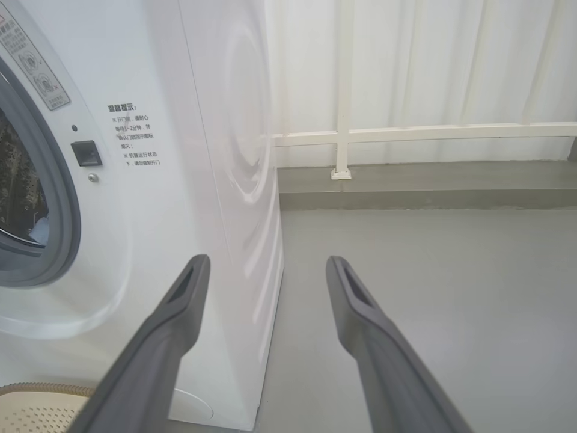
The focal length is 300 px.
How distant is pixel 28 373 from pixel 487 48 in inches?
57.35

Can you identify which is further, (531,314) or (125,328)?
(531,314)

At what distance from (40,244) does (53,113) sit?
0.26 metres

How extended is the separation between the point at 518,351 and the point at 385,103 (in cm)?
88.0

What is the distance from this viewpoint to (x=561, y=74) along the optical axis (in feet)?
3.38

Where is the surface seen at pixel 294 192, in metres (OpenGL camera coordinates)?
(0.016, 0.090, -1.118)

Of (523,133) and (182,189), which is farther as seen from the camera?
(523,133)

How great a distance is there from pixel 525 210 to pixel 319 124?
2.524 ft

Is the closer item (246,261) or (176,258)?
(176,258)

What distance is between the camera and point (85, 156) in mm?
246

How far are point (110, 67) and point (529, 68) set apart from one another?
4.222 ft

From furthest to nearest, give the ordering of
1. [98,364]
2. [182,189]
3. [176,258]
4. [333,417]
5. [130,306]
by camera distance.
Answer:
[333,417]
[98,364]
[130,306]
[176,258]
[182,189]

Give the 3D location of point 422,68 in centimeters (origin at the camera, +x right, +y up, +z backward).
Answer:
(44.8, 50.2, -108.1)

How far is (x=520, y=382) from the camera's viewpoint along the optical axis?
0.52 m

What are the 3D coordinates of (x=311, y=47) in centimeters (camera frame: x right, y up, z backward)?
(7.4, 59.9, -110.5)

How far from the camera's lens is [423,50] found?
105.7 cm

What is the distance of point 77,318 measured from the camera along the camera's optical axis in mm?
356

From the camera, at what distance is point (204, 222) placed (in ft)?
0.85

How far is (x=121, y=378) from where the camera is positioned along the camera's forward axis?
54 millimetres

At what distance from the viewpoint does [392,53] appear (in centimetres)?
107.2

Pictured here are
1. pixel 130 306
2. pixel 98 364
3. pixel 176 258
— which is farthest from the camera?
pixel 98 364

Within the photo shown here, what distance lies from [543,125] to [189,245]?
1.28 m

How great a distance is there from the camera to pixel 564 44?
991mm
